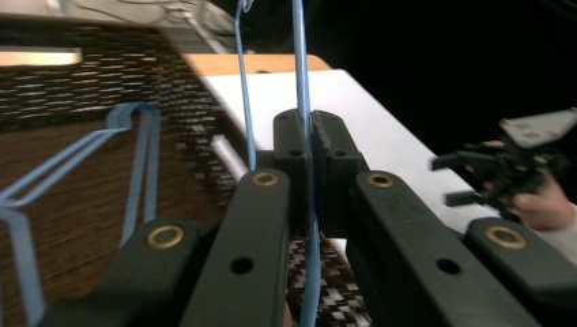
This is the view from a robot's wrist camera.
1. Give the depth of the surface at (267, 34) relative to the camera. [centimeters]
around 187.3 centimeters
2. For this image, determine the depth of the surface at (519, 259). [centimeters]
around 5.5 centimeters
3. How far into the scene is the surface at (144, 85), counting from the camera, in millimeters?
around 373 millimeters
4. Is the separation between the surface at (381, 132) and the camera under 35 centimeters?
no
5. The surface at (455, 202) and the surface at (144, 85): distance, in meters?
around 0.448 meters
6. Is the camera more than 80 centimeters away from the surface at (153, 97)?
no
